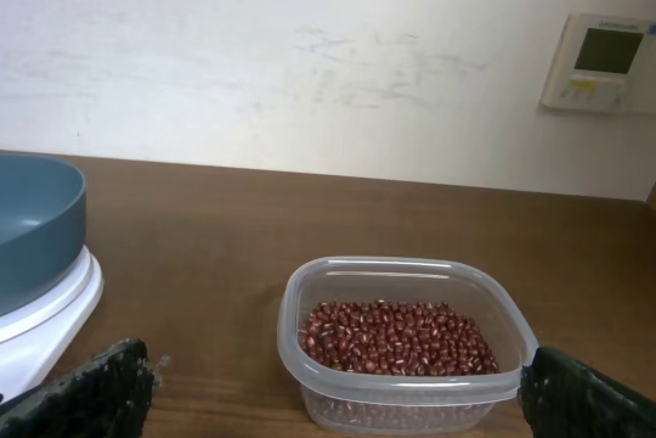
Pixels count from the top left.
Operator: How far does the container located at (358, 403) sit from the gripper fingertips, in centimetres? Digits only.
Robot: 15.5
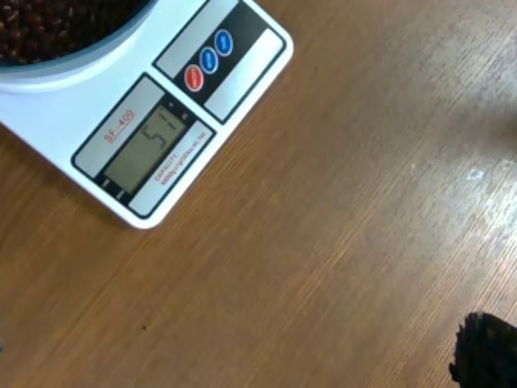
Operator: How far does the scale located at (131, 118) sit from the gripper fingertips, in centimetres? Digits only.
Robot: 21.1
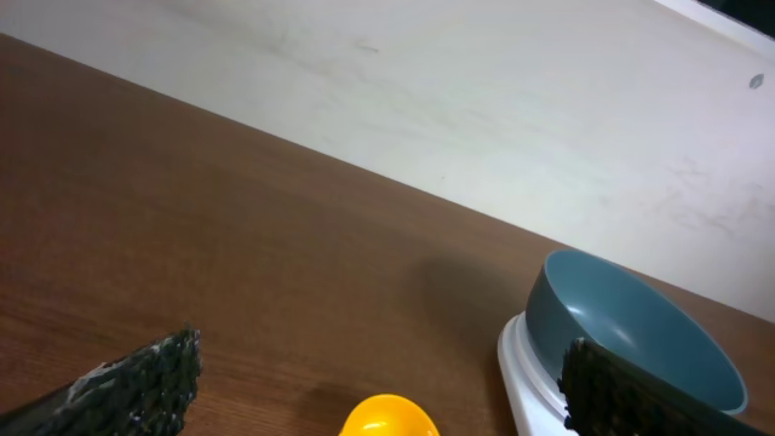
Operator: How far does the scoop located at (385, 416) sit from the gripper fingertips, in centimetres? Digits only.
Robot: 17.5
